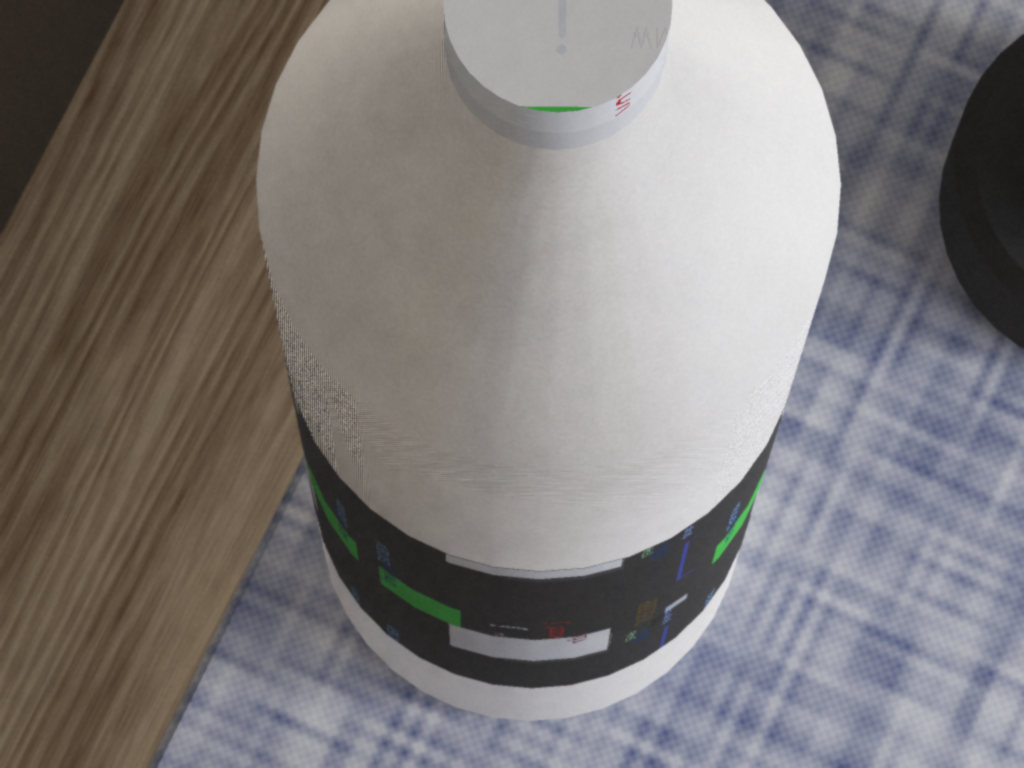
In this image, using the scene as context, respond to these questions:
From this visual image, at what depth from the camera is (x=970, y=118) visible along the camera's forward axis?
0.792 meters

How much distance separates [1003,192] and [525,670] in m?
0.145

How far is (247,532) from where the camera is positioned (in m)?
1.424

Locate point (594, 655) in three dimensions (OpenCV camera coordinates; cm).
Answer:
(1.6, 5.1, 72.8)

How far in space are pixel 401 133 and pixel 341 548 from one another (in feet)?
0.638

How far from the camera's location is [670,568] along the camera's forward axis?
2.209ft

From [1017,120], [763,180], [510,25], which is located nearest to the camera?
[510,25]

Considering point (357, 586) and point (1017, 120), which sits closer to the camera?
point (357, 586)

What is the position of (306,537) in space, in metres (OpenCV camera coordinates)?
(-0.043, 0.032, 0.803)

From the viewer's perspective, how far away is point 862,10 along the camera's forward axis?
83.2cm

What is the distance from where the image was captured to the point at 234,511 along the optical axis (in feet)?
4.677

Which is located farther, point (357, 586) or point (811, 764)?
point (811, 764)

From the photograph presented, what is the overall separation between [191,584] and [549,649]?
0.716 meters

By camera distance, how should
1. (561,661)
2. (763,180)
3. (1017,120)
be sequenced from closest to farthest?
(763,180) < (561,661) < (1017,120)

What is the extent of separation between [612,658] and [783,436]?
0.091 metres

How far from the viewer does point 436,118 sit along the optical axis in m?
0.529

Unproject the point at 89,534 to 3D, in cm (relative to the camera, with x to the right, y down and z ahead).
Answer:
(-15.6, 5.6, 142.3)

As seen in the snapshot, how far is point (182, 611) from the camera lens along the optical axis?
4.646 feet

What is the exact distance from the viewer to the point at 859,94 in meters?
0.827

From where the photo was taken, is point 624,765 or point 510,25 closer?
point 510,25

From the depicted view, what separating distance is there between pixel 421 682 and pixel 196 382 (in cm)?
66.4

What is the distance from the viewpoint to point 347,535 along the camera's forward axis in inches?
27.32

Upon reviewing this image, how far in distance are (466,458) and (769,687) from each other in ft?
0.780
